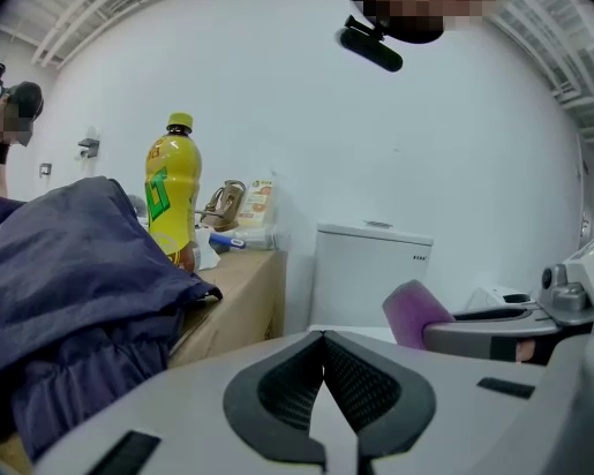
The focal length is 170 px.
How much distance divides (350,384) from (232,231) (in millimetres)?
387

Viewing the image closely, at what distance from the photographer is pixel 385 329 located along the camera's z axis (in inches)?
16.77

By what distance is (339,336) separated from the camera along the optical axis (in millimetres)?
91

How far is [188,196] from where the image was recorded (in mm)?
185

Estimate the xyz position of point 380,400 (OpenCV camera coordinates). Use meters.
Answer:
(0.033, 0.070, 0.051)

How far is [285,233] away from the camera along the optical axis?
1.363 ft

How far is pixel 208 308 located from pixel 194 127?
33.88 inches

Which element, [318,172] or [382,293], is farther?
[318,172]

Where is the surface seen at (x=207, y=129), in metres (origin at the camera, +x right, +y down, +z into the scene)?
(-0.398, -0.467, 0.672)

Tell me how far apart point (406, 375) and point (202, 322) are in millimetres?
141

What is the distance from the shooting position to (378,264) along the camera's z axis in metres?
0.443

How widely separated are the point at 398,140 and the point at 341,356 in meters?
0.800

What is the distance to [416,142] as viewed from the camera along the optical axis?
1.925ft

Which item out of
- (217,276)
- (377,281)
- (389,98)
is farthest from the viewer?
(389,98)

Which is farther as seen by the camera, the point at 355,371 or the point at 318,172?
the point at 318,172

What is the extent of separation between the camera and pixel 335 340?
0.087 meters

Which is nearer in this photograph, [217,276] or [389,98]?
[217,276]

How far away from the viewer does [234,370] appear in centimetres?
6.3

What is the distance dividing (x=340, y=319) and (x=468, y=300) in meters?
0.774

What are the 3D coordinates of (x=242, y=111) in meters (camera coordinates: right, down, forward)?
(-0.240, -0.530, 0.651)

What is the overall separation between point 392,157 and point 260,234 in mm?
598

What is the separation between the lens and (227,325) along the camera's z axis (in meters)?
0.155

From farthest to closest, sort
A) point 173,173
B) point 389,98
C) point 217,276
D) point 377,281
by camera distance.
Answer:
point 389,98 → point 377,281 → point 217,276 → point 173,173
